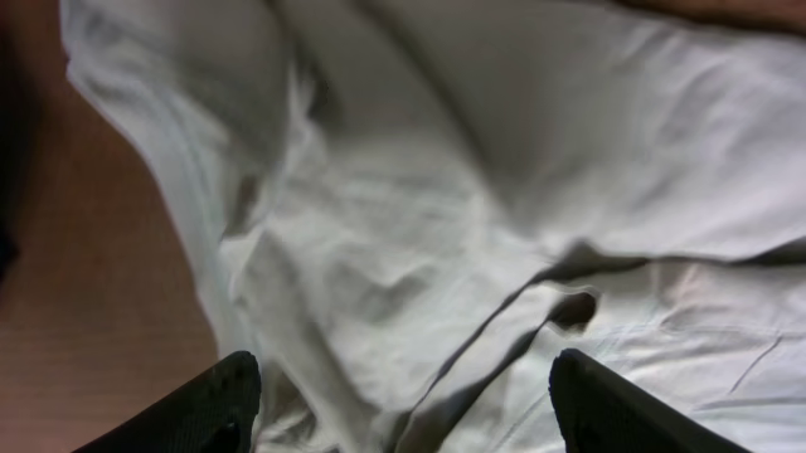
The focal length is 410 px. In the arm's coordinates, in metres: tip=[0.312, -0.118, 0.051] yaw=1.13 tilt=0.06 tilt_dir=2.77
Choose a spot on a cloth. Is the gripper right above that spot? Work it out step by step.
Cloth: at (391, 144)
Where the gripper would land: (404, 262)
Offset right in the image ~ -0.004 m
Offset up in the image ~ 0.042 m
Image right, in the arm's axes = (cos(yaw), sin(yaw)) = (cos(1.13), sin(1.13)) = (0.427, 0.904)
Image up, in the arm's axes = (-sin(yaw), cos(yaw)) = (-0.904, 0.427)
Move = offset right * image right + offset up * image up = -0.004 * (0.427, 0.904) + 0.042 * (-0.904, 0.427) = (-0.040, 0.014) m
Goal = tip + move = (0.312, -0.118) + (-0.040, 0.014) = (0.272, -0.104) m
Distance to move = sqrt((-0.040)**2 + 0.014**2) = 0.042 m
Lined up (within 0.02 m)? 0.042 >= 0.02, so no
